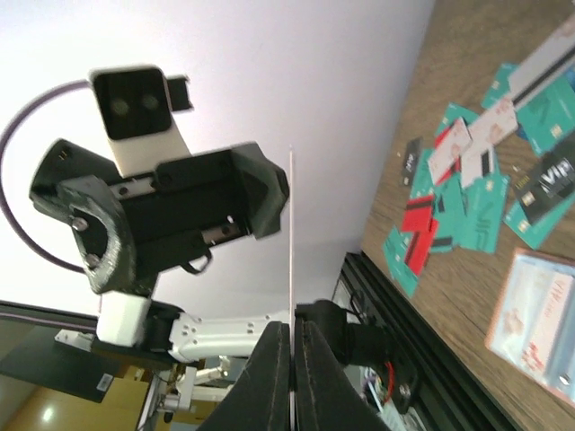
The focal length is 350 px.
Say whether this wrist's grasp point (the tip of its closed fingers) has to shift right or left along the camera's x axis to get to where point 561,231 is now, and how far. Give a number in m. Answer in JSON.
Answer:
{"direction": "right", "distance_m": 0.237}

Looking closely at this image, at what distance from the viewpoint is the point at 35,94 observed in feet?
2.215

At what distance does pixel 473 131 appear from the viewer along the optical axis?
44.9 centimetres

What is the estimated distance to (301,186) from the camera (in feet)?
2.564

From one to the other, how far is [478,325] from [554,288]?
0.352 ft

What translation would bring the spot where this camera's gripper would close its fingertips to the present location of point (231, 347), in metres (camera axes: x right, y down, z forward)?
(-0.074, 0.143, 0.372)

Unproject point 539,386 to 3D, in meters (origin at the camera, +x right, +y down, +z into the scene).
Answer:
(0.212, 0.143, 0.290)

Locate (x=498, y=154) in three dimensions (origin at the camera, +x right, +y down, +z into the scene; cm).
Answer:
(24.2, -6.9, 39.6)

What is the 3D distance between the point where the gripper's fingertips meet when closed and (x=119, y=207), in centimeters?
10.6

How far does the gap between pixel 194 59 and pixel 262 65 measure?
0.136 m

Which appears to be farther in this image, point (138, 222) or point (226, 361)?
point (226, 361)

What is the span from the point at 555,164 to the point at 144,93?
0.353 m

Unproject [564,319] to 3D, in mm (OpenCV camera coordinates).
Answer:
(217, 81, 270)

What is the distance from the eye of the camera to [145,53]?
2.222ft

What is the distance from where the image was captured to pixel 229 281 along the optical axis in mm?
839

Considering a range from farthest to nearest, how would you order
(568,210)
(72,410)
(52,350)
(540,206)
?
(72,410) > (52,350) > (540,206) > (568,210)

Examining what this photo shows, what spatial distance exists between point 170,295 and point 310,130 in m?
0.506

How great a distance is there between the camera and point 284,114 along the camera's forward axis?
2.421 ft

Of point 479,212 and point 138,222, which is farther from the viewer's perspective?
point 479,212

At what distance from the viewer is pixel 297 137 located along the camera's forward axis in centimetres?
75.3

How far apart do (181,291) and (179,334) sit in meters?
0.376

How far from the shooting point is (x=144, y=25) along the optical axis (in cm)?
66.3

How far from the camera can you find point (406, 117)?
66.2 centimetres

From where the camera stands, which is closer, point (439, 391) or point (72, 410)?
point (439, 391)

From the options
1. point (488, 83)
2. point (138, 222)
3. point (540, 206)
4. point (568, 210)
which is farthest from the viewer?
point (488, 83)

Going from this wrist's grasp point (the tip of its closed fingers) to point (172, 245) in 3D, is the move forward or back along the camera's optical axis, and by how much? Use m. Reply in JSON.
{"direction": "forward", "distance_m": 0.131}

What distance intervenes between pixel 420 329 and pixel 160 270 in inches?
15.18
